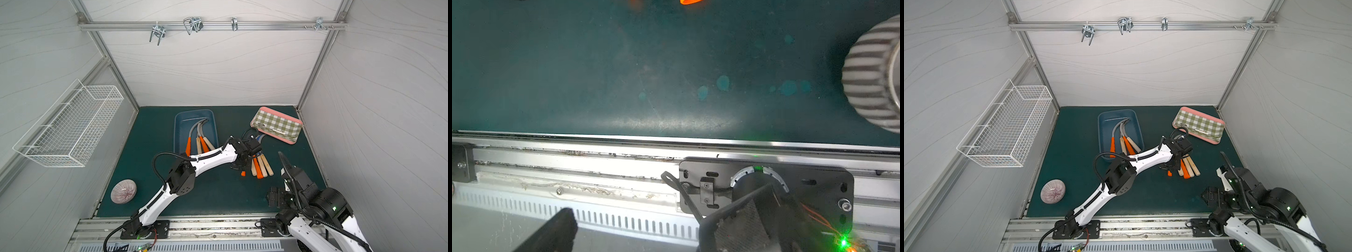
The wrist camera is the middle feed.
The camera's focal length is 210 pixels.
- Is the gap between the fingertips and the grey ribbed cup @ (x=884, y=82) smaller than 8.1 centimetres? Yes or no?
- no
